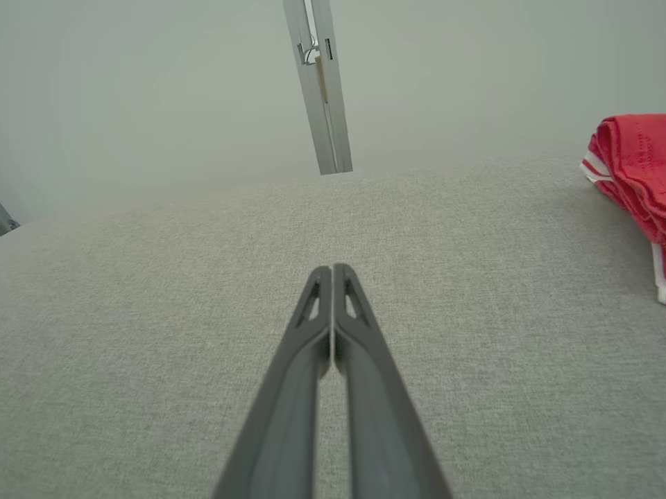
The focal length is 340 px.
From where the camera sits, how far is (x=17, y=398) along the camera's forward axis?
8.99 inches

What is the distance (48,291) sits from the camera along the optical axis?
32.5 centimetres

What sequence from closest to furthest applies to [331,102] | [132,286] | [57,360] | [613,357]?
[613,357] < [57,360] < [132,286] < [331,102]

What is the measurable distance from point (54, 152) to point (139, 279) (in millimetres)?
789

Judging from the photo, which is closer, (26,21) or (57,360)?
(57,360)

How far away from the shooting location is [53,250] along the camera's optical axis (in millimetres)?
405

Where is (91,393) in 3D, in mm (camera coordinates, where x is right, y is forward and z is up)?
(-162, 220, -97)

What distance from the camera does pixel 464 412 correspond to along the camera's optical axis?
176mm

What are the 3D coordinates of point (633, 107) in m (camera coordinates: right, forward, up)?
(0.546, 0.622, 0.258)

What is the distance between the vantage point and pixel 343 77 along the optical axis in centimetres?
66.0

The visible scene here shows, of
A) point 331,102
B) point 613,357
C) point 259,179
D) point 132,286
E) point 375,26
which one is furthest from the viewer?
point 259,179

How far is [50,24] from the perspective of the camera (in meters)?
0.651

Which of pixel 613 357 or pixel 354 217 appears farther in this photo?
pixel 354 217

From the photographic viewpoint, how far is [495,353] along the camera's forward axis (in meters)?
0.197

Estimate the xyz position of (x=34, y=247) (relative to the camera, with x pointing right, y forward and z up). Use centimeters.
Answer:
(-39.6, 42.9, 0.2)

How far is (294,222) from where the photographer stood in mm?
346

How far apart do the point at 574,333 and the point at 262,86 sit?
2.224 feet

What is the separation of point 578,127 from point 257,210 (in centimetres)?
64.5

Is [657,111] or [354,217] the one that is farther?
[657,111]

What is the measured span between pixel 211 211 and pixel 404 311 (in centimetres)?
28.2

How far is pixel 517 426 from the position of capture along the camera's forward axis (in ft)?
0.548

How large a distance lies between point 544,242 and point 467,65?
0.495 m

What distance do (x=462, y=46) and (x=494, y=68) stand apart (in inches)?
2.80
